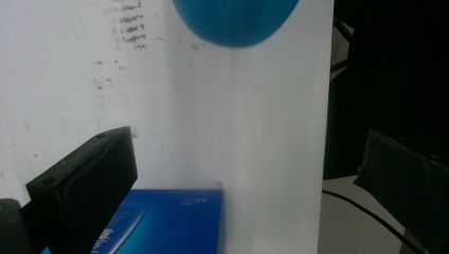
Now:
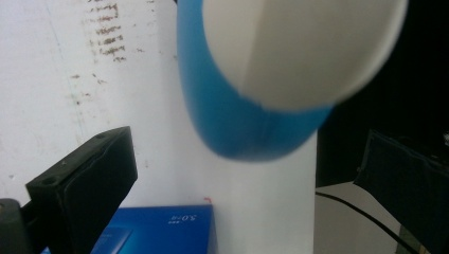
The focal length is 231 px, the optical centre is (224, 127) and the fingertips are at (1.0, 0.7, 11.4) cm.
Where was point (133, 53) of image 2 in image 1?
[154, 41]
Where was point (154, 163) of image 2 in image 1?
[168, 147]
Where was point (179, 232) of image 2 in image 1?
[192, 212]
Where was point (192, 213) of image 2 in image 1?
[203, 196]
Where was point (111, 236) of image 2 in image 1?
[128, 213]
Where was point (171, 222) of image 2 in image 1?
[184, 203]
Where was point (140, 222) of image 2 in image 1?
[155, 201]
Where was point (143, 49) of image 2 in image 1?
[163, 37]
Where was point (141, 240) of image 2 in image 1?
[155, 220]
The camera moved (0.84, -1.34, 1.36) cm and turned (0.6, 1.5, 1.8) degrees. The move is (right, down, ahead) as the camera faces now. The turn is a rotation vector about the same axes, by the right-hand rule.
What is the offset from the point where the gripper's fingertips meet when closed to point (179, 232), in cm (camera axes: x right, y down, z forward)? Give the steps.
Match in image 1: (192, 212)
Lens distortion: small
With the camera's turn undone = (192, 212) rotated by (-0.6, -1.5, -1.8) degrees = (188, 216)
Shift in y = 216 − 232 = -16 px
Pixels from centre = 216 − 127 = 89 px
Depth = (focal length × move down − pixels from centre × move ahead) / shift = (231 × (-1.34) − 89 × 1.36) / (-16) = (-309.54 − 121.04) / (-16) = -430.58 / (-16) = 26.9 cm
Right of the camera ≈ -5.3 cm
Down from the camera ≈ 12.4 cm
From the fingertips = (right, down, depth) − fingertips = (-5.3, 12.4, 26.9) − (1.0, 0.7, 11.4) = (-6.3, 11.7, 15.5) cm
Would the fingertips close on that exact spot? no
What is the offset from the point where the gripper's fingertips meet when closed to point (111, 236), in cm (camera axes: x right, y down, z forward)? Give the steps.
Match in image 1: (128, 213)
Lens distortion: small
With the camera's turn undone = (128, 213) rotated by (-0.6, -1.5, -1.8) degrees = (123, 220)
Shift in y = 220 − 236 = -16 px
Pixels from centre = 220 − 127 = 93 px
Depth = (focal length × move down − pixels from centre × move ahead) / shift = (231 × (-1.34) − 93 × 1.36) / (-16) = (-309.54 − 126.48) / (-16) = -436.02 / (-16) = 27.3 cm
Right of the camera ≈ -13.5 cm
Down from the camera ≈ 13.0 cm
From the fingertips = (right, down, depth) − fingertips = (-13.5, 13.0, 27.3) − (1.0, 0.7, 11.4) = (-14.5, 12.3, 15.9) cm
Would the fingertips close on that exact spot? no
